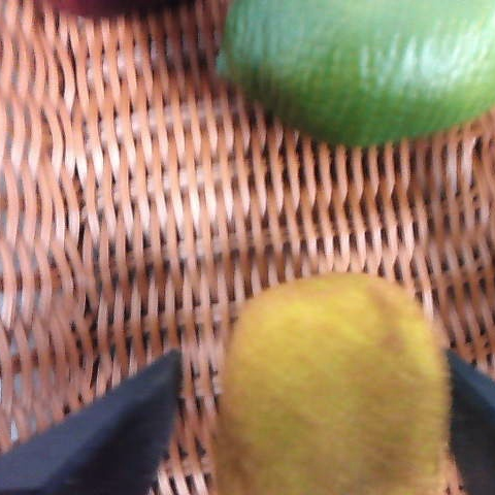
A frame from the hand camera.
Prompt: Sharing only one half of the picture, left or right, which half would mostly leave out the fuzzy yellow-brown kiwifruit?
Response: left

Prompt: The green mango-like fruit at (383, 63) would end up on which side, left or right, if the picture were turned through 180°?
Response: left

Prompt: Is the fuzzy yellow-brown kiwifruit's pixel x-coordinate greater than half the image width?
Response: yes

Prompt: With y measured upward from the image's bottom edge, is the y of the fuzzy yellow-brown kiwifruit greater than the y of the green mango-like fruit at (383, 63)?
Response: no

